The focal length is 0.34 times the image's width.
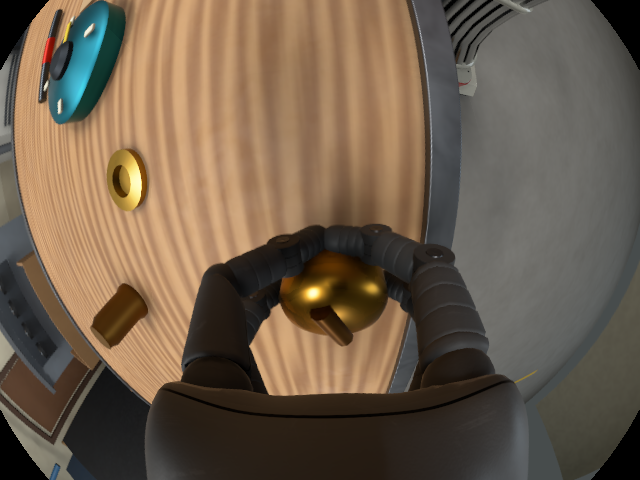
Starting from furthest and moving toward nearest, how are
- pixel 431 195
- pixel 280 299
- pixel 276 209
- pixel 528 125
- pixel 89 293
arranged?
pixel 528 125 > pixel 89 293 > pixel 276 209 > pixel 431 195 > pixel 280 299

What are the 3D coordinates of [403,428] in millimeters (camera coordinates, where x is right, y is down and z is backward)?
(12, 27, -22)

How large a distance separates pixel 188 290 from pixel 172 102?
20.3cm

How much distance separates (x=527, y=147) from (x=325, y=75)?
148.3cm

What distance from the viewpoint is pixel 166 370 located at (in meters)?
0.341

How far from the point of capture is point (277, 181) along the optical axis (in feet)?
0.543

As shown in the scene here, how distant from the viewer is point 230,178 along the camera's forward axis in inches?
6.50

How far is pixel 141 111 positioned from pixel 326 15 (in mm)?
187

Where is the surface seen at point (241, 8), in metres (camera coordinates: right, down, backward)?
(-0.065, -0.192, -0.098)

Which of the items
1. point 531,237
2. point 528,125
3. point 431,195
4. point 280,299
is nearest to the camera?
point 280,299

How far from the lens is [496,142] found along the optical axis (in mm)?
829

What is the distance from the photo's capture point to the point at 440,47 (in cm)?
10.1

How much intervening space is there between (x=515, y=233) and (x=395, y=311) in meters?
1.480

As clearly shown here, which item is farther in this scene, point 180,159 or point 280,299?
point 180,159

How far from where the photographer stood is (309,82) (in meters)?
0.131

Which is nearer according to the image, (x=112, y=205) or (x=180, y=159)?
(x=180, y=159)

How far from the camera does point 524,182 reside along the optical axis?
0.896 metres

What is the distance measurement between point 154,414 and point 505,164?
1.454 m

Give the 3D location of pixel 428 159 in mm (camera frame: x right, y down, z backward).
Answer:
(83, -62, -145)

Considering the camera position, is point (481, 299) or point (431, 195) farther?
point (481, 299)

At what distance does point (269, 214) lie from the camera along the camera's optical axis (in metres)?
0.178

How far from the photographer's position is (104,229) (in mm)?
193

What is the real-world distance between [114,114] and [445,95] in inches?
12.54
